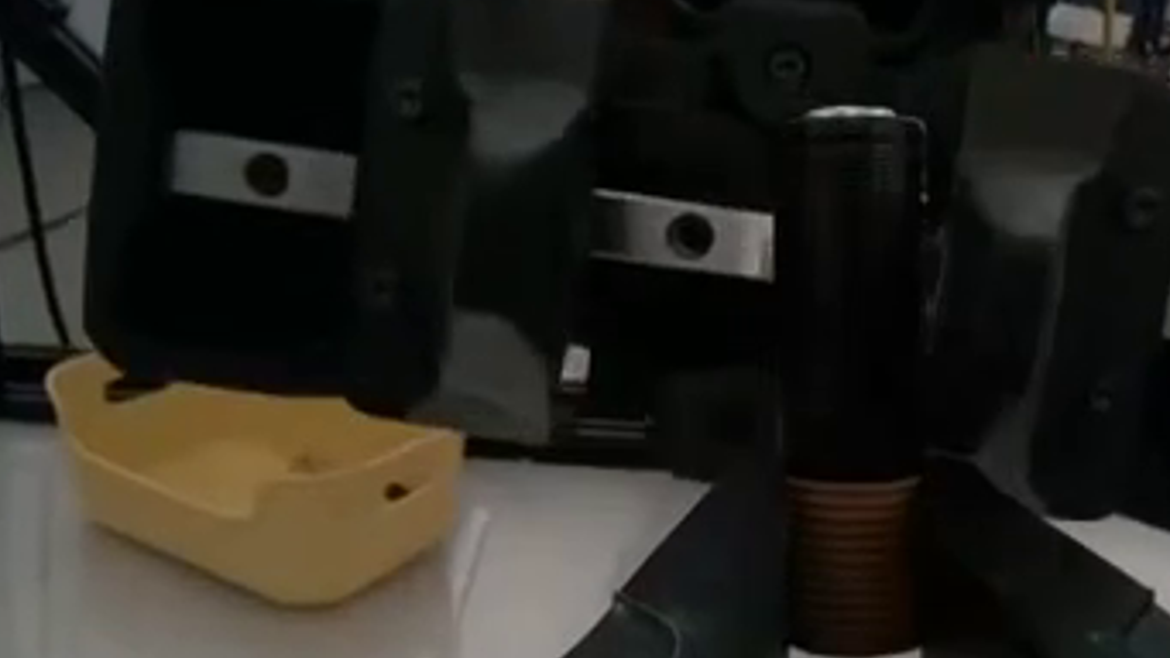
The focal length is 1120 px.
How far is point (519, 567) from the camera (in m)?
0.458
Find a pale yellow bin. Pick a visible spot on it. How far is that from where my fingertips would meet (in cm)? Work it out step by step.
Where the fingertips would meet: at (845, 512), depth ≈ 10.9 cm
Pale yellow bin: at (289, 491), depth ≈ 38.7 cm
Forward = object depth - fingertip depth = 38.7 - 10.9 = 27.8 cm
Right of the fingertips ≈ -16.6 cm
Down from the fingertips ≈ 4.0 cm
Distance = √(forward² + right² + down²) = √(27.8² + (-16.6)² + 4.0²) = 32.6 cm
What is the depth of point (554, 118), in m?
0.120
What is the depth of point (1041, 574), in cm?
8.0
